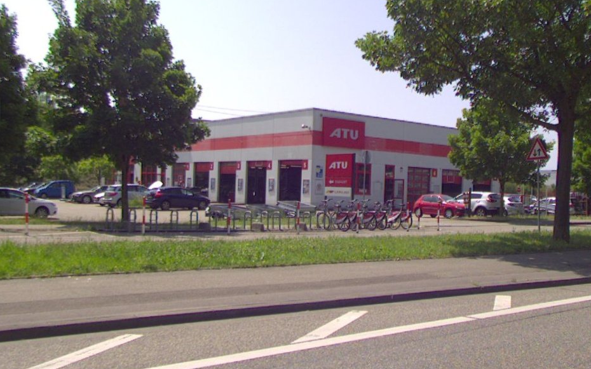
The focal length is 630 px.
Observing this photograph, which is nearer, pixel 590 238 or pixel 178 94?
pixel 590 238

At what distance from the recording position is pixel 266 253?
12549 millimetres

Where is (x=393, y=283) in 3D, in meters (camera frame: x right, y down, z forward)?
(1.63, 1.59, 10.43)

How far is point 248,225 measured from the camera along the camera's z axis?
23.4m

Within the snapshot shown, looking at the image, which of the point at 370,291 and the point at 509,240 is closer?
the point at 370,291

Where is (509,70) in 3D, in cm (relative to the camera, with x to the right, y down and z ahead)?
(621, -316, 1806)

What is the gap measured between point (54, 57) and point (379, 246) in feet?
43.9

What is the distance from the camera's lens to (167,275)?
1041 cm

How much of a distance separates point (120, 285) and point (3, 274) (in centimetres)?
188

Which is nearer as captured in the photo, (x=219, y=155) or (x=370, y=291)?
(x=370, y=291)

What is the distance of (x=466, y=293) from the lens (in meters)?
10.4

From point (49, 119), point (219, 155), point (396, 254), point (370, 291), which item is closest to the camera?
point (370, 291)

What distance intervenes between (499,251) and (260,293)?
8344mm

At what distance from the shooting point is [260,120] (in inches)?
1979

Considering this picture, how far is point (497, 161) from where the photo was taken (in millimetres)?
34547

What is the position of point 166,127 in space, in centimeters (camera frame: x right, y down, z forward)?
(-423, -181, 2097)

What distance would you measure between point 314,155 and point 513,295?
35.1 m

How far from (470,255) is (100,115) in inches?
480

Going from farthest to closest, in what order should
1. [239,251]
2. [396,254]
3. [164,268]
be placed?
[396,254]
[239,251]
[164,268]

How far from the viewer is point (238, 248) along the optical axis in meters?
12.9

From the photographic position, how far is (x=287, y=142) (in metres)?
47.3

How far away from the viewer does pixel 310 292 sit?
31.3 ft

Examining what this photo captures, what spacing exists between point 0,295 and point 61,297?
0.77 meters
